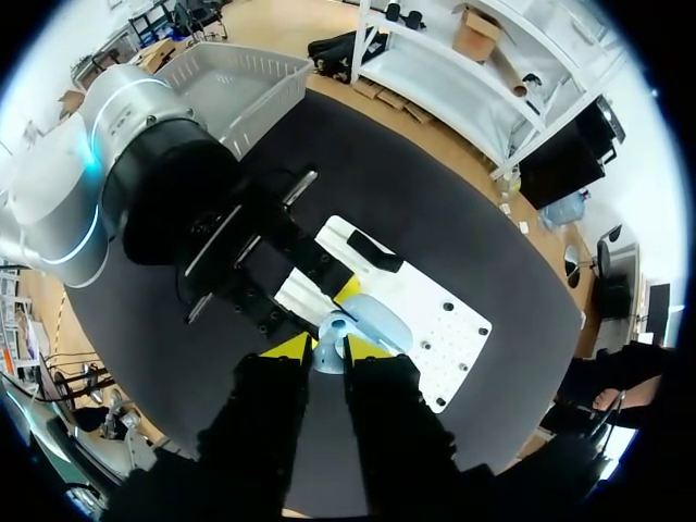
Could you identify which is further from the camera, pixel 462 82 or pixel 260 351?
pixel 462 82

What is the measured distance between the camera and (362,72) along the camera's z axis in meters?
1.123

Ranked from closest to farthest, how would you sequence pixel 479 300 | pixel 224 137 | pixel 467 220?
pixel 224 137 < pixel 479 300 < pixel 467 220

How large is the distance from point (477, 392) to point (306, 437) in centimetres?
27.6

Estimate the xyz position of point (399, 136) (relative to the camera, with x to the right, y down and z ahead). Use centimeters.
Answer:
(10.7, -19.4, 33.5)

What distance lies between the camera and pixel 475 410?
26.2 centimetres

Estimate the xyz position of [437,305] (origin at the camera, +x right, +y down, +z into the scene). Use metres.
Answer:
(0.139, 0.070, 0.284)

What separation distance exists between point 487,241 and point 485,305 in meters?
0.101

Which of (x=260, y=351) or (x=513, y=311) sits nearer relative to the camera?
(x=260, y=351)

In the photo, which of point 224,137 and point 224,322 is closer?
point 224,137

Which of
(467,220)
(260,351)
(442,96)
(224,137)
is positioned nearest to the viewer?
(224,137)

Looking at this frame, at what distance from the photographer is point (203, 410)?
23.9 cm

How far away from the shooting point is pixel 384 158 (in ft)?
1.062

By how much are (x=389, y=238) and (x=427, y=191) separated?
10.0 cm

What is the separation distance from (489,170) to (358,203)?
1390 millimetres

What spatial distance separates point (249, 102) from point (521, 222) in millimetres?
1594

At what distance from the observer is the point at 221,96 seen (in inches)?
13.41

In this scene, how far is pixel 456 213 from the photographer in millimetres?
316

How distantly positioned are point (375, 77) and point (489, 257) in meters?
1.358

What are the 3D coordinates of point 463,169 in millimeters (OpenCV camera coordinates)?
(774, -507, 1157)

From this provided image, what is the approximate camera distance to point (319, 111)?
1.098ft

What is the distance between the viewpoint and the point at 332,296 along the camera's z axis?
132 mm

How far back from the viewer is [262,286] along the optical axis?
0.279m
